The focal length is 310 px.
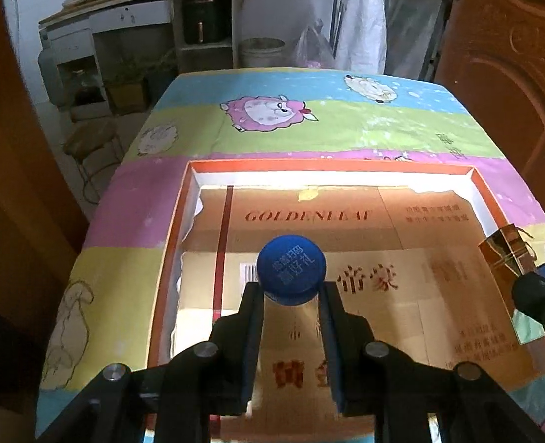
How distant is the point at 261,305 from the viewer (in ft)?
0.362

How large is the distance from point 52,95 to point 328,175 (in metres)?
2.279

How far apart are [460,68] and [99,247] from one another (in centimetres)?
110.4

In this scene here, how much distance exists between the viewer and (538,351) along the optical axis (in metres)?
0.163

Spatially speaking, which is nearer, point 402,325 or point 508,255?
point 508,255

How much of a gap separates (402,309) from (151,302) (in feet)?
0.619

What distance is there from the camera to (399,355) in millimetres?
72

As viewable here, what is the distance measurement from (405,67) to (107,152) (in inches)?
62.56

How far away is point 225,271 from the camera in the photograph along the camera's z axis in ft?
0.737

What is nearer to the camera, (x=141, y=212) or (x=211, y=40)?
(x=141, y=212)

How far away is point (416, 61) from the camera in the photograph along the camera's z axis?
1198mm

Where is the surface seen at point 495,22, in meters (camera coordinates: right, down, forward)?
(0.626, -0.569, 0.549)

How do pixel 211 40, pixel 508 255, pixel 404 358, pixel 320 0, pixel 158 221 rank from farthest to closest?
pixel 320 0
pixel 211 40
pixel 158 221
pixel 508 255
pixel 404 358

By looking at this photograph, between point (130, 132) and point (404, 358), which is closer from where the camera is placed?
point (404, 358)

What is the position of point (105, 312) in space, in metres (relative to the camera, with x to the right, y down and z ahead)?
(-0.131, 0.071, 0.205)

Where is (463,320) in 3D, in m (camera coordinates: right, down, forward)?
(0.149, 0.080, 0.197)

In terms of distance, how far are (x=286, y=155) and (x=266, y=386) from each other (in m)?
0.239

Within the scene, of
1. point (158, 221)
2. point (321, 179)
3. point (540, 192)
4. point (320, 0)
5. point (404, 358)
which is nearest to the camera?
point (404, 358)

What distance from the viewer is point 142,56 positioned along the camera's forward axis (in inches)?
60.13

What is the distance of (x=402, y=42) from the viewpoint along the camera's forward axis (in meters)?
1.293

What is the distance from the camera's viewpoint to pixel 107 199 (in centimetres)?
28.6

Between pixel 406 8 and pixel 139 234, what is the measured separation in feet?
5.460

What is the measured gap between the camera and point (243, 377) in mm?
72
